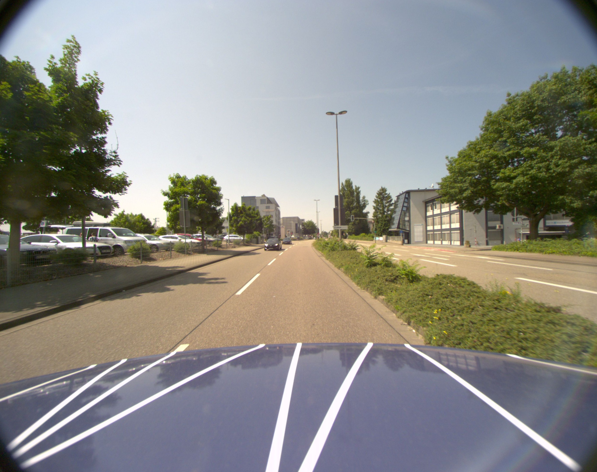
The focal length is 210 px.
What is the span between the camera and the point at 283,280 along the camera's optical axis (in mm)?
8026

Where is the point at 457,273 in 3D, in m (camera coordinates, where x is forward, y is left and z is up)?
(8.89, -6.69, -1.50)

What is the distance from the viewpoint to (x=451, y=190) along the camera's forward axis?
23224mm

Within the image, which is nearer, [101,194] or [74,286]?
[74,286]

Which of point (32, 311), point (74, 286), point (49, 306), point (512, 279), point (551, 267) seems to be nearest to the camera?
point (32, 311)

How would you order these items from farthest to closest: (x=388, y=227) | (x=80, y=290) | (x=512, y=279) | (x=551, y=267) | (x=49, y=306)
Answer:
(x=388, y=227)
(x=551, y=267)
(x=512, y=279)
(x=80, y=290)
(x=49, y=306)

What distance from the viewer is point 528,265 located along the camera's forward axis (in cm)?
1117

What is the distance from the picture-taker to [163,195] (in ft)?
58.6

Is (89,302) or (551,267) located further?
(551,267)

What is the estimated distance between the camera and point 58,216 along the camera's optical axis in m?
7.39

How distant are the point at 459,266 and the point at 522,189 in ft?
48.7

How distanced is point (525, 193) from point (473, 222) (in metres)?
24.1

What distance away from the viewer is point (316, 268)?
10.6 metres

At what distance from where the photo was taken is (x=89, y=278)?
803 centimetres

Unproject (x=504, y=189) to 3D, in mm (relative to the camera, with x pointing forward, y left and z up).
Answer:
(18751, -18284, 4326)

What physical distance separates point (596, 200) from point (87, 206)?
111ft

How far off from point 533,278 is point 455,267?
2.97m

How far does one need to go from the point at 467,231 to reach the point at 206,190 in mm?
44994

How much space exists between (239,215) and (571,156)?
111 feet

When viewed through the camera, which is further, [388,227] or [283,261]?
[388,227]

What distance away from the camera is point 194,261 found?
13.3 m

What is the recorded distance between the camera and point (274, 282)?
7.70m

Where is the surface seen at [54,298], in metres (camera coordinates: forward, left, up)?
(5.63, 6.58, -1.61)
